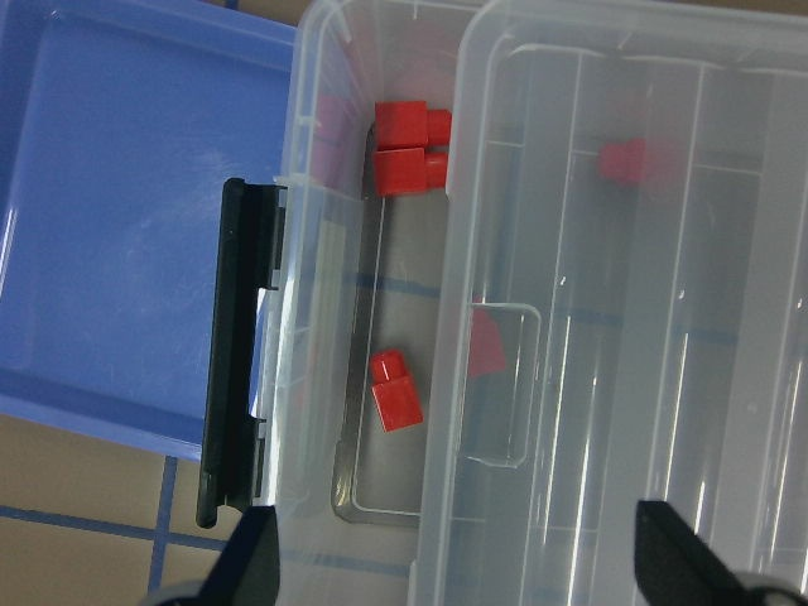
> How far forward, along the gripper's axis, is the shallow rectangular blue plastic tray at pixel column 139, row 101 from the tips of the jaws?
30.7 cm
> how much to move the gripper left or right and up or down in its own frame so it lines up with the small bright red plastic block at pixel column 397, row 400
left: 2.2 cm and down: 4.3 cm
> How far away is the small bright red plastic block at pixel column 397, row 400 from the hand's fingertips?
27.1 cm
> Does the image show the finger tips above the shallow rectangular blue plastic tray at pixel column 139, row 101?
no
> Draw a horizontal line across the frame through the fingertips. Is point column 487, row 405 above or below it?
above
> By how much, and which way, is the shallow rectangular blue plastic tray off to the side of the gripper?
left: 21.9 cm
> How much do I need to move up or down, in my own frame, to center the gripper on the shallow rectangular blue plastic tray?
up: 17.9 cm
